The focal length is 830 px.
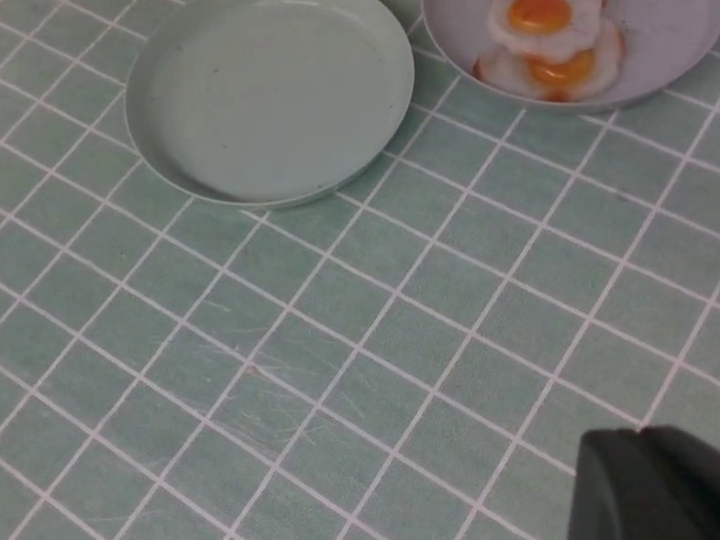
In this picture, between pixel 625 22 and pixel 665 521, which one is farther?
pixel 625 22

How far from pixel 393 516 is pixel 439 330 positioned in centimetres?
10.6

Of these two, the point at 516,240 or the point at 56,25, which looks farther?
the point at 56,25

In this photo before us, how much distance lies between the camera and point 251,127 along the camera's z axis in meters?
0.544

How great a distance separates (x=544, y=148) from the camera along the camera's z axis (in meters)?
0.520

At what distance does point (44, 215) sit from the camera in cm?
53.1

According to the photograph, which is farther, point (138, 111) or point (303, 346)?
point (138, 111)

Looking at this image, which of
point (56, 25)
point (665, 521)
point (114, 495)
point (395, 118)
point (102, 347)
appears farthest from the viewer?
point (56, 25)

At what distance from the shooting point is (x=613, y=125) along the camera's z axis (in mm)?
524

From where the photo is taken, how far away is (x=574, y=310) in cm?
46.6

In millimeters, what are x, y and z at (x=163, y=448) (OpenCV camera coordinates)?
(-108, 98, 448)

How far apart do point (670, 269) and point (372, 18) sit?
0.821ft

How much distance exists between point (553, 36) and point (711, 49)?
100mm

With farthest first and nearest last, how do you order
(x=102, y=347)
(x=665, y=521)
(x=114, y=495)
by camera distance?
(x=102, y=347)
(x=114, y=495)
(x=665, y=521)

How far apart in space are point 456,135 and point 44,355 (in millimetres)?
286

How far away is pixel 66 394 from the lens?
0.469 meters

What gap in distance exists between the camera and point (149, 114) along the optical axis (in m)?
0.549

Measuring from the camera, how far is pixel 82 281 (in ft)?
1.657

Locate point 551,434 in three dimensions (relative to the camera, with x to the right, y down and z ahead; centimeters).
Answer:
(9.8, 8.5, 43.4)

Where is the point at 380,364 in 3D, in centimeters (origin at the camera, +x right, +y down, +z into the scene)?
(1.1, 5.2, 46.1)

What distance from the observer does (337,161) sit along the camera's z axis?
525mm

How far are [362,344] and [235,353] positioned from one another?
0.073 metres

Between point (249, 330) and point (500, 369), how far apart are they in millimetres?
143
